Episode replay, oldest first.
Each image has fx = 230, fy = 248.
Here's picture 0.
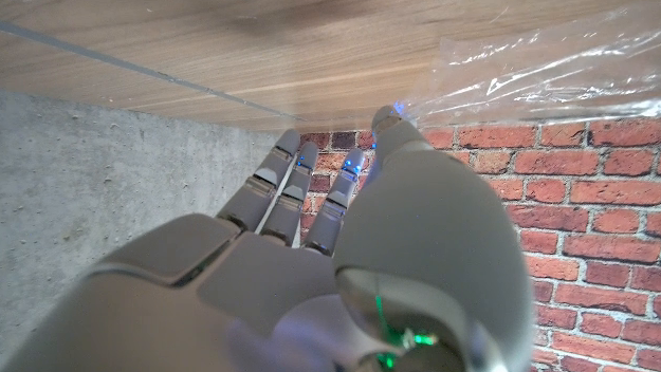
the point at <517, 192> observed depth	25.7 inches
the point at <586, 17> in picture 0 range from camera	6.6 inches
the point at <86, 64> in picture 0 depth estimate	9.0 inches
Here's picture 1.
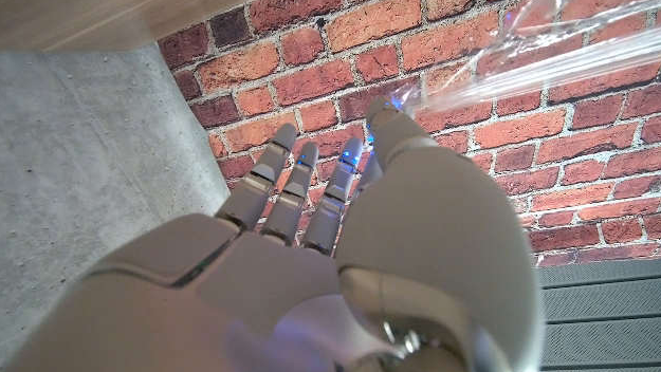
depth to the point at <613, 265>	50.5 inches
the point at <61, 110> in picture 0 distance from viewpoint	13.7 inches
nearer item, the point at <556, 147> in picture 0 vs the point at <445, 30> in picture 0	the point at <445, 30> in picture 0
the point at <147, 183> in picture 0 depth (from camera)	18.1 inches
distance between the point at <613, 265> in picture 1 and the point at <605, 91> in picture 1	55.4 inches
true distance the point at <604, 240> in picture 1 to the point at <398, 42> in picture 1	29.6 inches
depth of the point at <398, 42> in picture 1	19.0 inches
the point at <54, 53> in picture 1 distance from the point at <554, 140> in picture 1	39.6 inches
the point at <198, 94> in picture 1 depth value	22.3 inches
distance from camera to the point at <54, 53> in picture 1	16.5 inches
